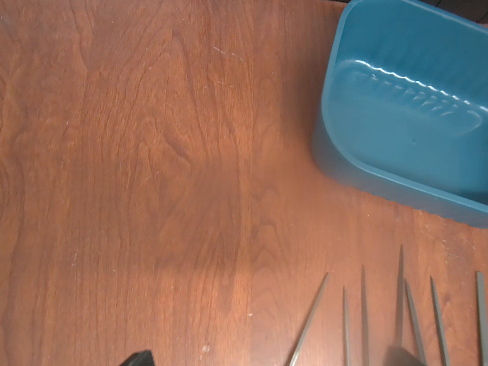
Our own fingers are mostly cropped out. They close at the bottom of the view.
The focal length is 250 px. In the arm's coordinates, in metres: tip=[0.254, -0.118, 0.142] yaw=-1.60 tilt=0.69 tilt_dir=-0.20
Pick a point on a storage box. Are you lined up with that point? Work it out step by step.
Storage box: pixel (452, 115)
Going straight down, the gripper lands at: (251, 306)
Offset right in the picture ≈ 0.226 m
Offset up in the picture ≈ 0.193 m
Picture right, in the arm's axes = (cos(yaw), sin(yaw)) = (cos(-1.60), sin(-1.60)) = (-0.029, -1.000)
Picture up, in the arm's axes = (-sin(yaw), cos(yaw)) = (1.000, -0.029)
Move = offset right × picture right + offset up × picture up = 0.226 × (-0.029, -1.000) + 0.193 × (1.000, -0.029) = (0.186, -0.232) m
New position = tip + move = (0.254, -0.118) + (0.186, -0.232) = (0.440, -0.350) m
Distance to move = √(0.186² + (-0.232)²) = 0.297 m
Lined up (within 0.02 m)? 0.297 ≥ 0.02, so no
